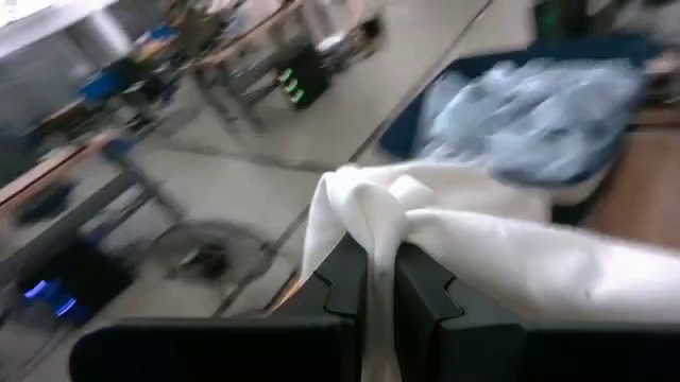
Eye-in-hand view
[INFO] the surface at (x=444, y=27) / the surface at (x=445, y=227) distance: 3.95 meters
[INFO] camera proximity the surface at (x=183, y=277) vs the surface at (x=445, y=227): the surface at (x=445, y=227)
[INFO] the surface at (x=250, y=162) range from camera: 3.05 meters
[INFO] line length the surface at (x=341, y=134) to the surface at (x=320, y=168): 0.42 meters
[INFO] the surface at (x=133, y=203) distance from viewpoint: 2.57 meters
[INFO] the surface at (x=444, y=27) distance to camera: 3.51 meters
